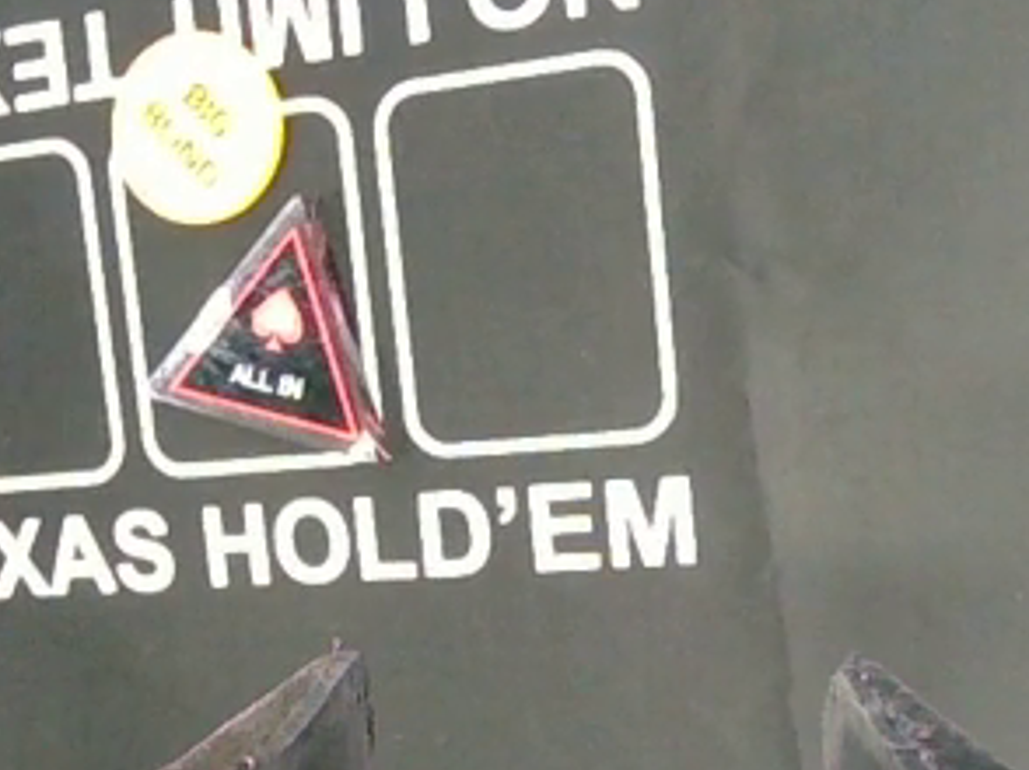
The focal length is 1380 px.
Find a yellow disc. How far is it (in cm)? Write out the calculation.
Position in the image: (201, 110)
Opposite edges: (199, 33), (199, 222)
Span in pixels = 222 - 33 = 189 px
Physical span ≈ 4.9 cm
Distance from the camera = focal length * physical span / span in pixels = 1380 * 4.9 / 189 = 35.8 cm
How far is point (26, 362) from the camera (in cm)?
38.6
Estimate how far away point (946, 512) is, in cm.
32.3
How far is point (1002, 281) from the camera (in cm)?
31.3
